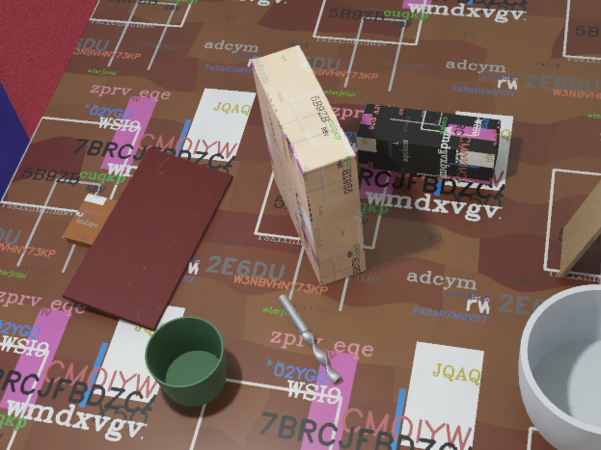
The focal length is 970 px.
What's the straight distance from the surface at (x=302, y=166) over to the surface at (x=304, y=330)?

5.7 inches

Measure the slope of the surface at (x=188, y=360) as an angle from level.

0 deg

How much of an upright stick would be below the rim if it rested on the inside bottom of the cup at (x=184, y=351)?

1.6 inches

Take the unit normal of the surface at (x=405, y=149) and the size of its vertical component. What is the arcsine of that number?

0 deg

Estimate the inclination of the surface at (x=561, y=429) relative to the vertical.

2 deg

